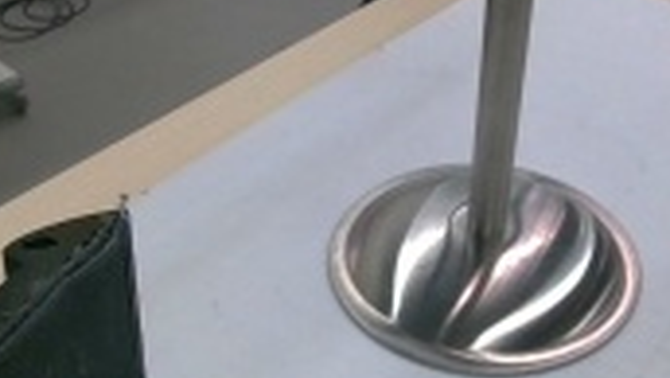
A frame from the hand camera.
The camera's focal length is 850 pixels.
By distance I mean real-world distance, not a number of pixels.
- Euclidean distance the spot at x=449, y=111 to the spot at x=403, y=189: 0.09 metres
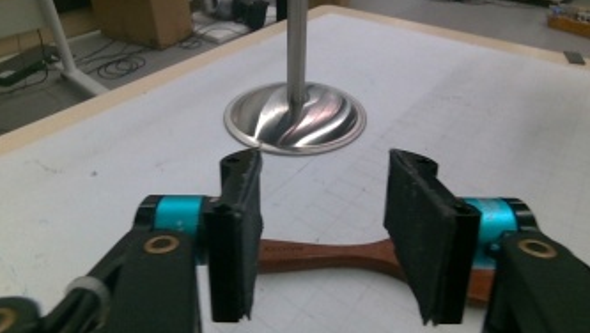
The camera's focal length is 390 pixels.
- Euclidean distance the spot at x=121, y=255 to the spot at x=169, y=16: 2.36 metres
